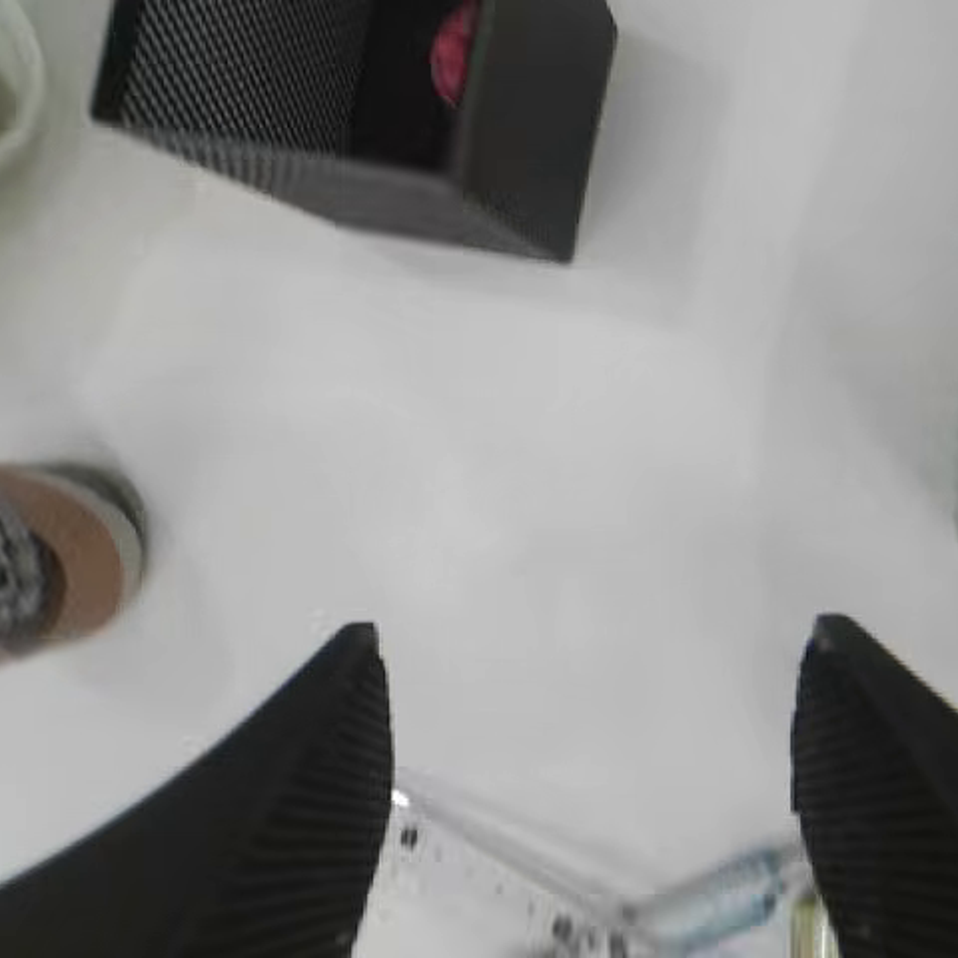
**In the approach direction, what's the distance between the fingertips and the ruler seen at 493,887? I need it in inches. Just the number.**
4.1

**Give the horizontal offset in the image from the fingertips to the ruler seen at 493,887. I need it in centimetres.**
left: 2.5

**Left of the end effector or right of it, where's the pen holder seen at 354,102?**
left

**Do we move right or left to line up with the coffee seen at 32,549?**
left

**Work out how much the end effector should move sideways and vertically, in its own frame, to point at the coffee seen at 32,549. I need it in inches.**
left: 5.5, then down: 2.2

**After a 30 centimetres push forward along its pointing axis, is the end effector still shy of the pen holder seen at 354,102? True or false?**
False.

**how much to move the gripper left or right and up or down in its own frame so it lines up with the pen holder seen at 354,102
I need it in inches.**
left: 2.4, then up: 1.8

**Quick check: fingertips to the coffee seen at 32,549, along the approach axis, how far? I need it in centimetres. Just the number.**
12.2

